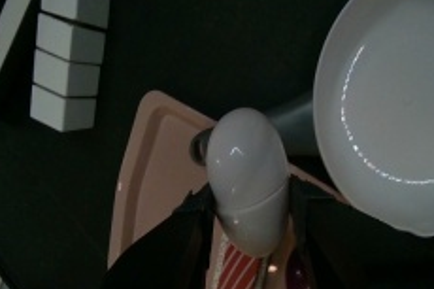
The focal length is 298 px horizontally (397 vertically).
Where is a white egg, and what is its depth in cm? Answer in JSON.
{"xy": [246, 171], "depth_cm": 11.8}
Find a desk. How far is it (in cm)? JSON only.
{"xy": [146, 15], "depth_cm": 23.4}
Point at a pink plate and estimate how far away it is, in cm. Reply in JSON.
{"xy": [151, 167], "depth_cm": 24.7}
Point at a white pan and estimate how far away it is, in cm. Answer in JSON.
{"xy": [414, 87], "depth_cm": 17.2}
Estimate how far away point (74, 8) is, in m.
0.211
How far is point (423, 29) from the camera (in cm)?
16.6
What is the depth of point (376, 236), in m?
0.087
